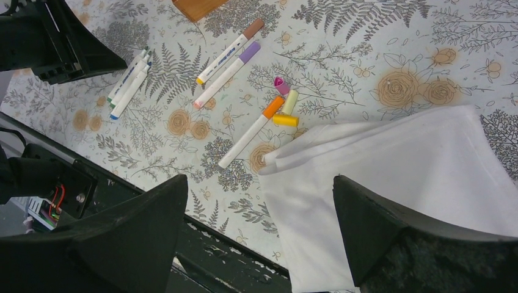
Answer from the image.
Is the orange-capped pen @ (250, 133) to the left or right of the gripper in the image?
(A) right (B) left
(B) left
Given the folded white cloth @ (397, 171), is the orange-capped pen @ (250, 133) left or right of it in the image?
(A) right (B) left
(B) left
